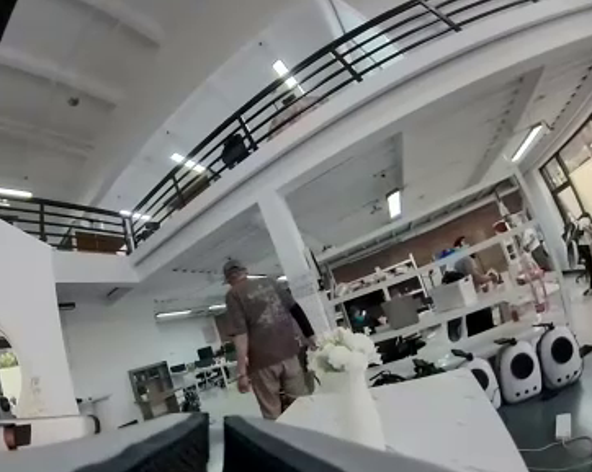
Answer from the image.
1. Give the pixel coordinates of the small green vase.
The camera can't see the small green vase from here.
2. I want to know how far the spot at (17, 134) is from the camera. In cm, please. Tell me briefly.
Somewhere near 284 centimeters.
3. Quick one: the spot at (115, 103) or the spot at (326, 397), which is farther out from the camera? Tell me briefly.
The spot at (115, 103) is more distant.
